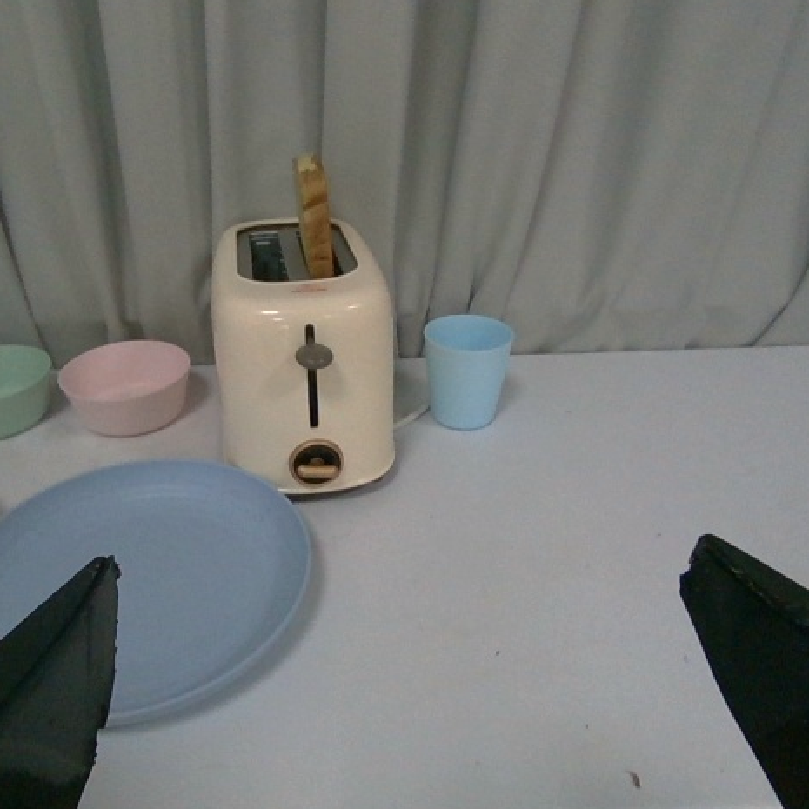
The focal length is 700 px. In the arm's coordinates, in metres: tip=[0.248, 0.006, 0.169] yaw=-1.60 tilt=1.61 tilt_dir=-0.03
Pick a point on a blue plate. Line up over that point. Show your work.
Blue plate: pixel (134, 580)
Where the gripper would land: below the picture
Gap right in the picture ≈ -0.139 m
Gap up in the picture ≈ 0.276 m
Picture right, in the arm's axes = (cos(yaw), sin(yaw)) = (cos(-1.60), sin(-1.60)) = (-0.029, -1.000)
Picture up, in the arm's axes = (-sin(yaw), cos(yaw)) = (1.000, -0.029)
Move = gap right × picture right + gap up × picture up = -0.139 × (-0.029, -1.000) + 0.276 × (1.000, -0.029) = (0.280, 0.131) m
Target = tip + move = (0.248, 0.006) + (0.280, 0.131) = (0.528, 0.137) m
Length of the move = √(0.280² + 0.131²) = 0.309 m
Lined up before moving (within 0.02 m)? 0.309 ≥ 0.02, so no
